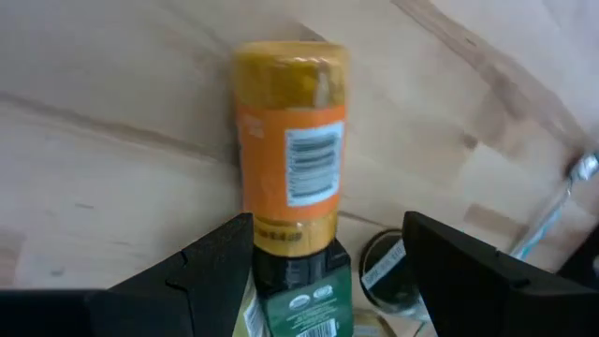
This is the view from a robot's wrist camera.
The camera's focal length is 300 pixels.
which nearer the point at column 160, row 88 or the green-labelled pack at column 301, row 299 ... The point at column 160, row 88.
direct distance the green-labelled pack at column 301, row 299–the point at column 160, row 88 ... 14.0 centimetres.
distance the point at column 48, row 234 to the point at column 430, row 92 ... 21.5 centimetres.
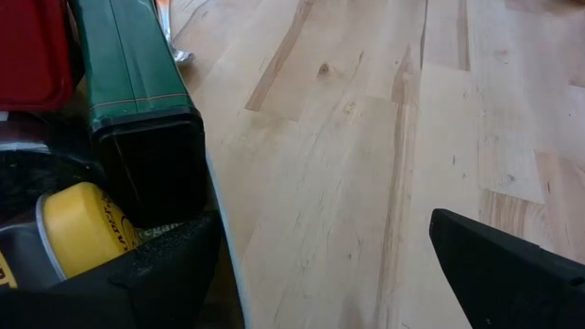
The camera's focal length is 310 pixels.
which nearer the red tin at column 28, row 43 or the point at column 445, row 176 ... The red tin at column 28, row 43.
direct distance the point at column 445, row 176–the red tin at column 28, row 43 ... 22.5 centimetres.
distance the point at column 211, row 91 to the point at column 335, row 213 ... 14.0 centimetres.
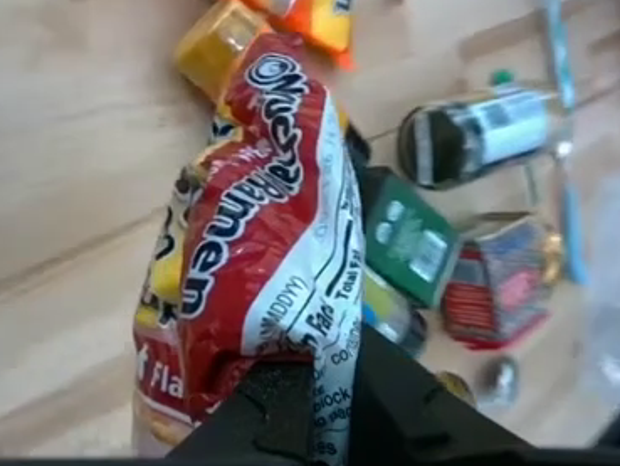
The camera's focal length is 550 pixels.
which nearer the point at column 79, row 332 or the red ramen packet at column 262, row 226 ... The red ramen packet at column 262, row 226.
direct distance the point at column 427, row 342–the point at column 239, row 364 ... 34.2 centimetres.
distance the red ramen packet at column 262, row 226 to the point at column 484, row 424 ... 4.3 centimetres.
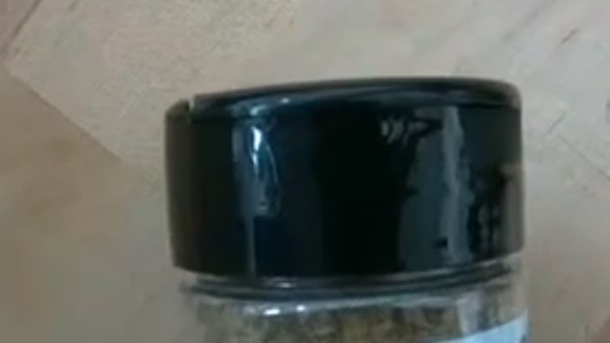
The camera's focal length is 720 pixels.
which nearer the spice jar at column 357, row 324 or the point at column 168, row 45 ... The spice jar at column 357, row 324.
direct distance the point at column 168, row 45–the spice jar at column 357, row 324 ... 6.2 centimetres.
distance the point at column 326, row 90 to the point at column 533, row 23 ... 6.0 centimetres.
